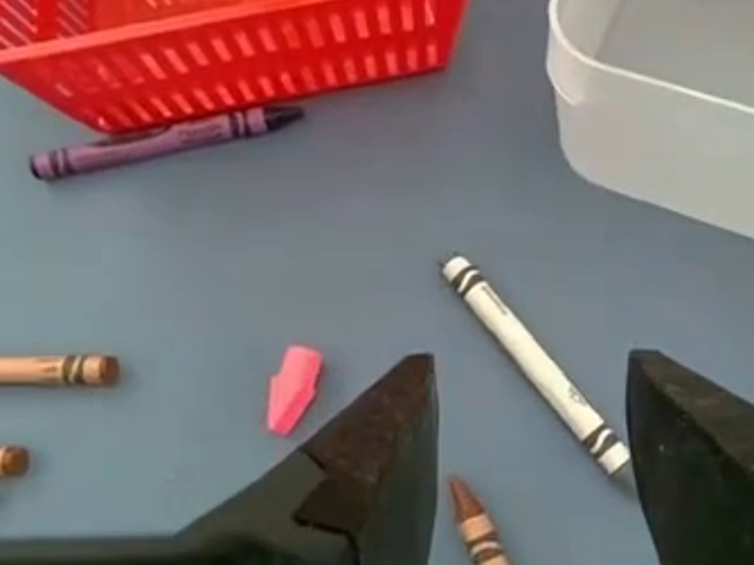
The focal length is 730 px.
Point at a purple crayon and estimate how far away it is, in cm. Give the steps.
Pixel: (73, 160)
Edges: (33, 169), (301, 112)
Span in the image = √((301 − 33)² + (169 − 112)²) = 274 px
Real span ≈ 9.1 cm
Depth = focal length × real span ÷ span in the image = 730 × 9.1 ÷ 274 = 24.2 cm
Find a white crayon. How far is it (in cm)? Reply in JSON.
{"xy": [464, 277], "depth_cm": 22.1}
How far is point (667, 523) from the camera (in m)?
0.089
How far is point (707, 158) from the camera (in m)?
0.197
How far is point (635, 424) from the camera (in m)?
0.099
